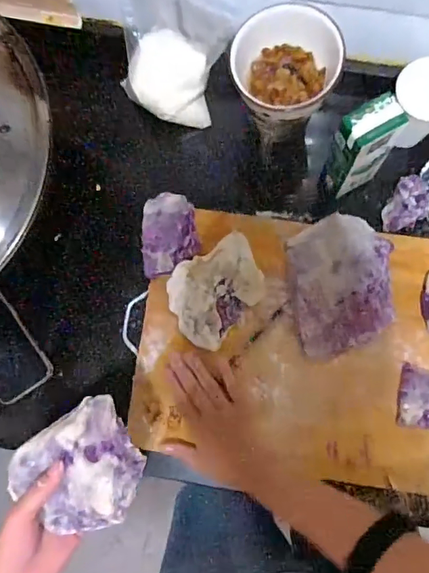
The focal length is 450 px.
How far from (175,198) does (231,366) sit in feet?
0.712

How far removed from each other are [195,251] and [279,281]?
0.107 metres

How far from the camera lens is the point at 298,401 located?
51.7 centimetres

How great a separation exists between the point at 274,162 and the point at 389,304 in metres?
0.238

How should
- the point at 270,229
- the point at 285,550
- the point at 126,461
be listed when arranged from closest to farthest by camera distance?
the point at 126,461, the point at 285,550, the point at 270,229

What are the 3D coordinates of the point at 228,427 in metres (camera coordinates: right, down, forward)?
(0.016, 0.164, 0.509)

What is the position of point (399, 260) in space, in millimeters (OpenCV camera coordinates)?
(224, -30, 541)

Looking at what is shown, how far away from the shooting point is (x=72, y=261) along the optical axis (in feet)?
1.964

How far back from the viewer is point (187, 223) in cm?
55.6

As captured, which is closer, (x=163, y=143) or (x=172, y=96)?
(x=172, y=96)

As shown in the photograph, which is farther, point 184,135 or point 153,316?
point 184,135

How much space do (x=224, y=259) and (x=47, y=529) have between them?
0.338m

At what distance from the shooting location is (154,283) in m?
0.547

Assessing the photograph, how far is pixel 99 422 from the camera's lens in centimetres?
38.4

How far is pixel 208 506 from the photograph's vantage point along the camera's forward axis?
49.2 centimetres

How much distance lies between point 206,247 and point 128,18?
0.263 m

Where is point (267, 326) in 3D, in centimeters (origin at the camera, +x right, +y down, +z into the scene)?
(6.4, 4.8, 53.4)

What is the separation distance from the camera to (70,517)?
41.2 cm

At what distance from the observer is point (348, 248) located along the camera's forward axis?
53.7 centimetres

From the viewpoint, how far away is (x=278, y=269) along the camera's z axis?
1.788 ft

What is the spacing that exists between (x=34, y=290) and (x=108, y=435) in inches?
10.29

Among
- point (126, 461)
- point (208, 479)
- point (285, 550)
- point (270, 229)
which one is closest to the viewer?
point (126, 461)

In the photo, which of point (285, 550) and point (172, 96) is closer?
point (285, 550)
